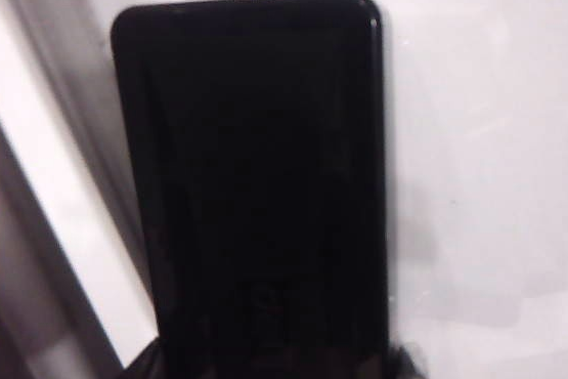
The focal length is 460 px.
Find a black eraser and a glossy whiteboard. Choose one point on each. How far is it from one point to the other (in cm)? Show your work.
Black eraser: at (260, 205), depth ≈ 9.9 cm
Glossy whiteboard: at (522, 114), depth ≈ 9.9 cm
Offset across the image ≈ 5.9 cm
Depth offset = 9.9 - 9.9 = 0.0 cm
Total distance = √(offset across the image² + depth offset²) = √(5.9² + 0.0²) = 5.9 cm
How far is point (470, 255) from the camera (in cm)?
11.0
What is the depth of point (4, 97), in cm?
10.2
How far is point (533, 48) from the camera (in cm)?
9.5
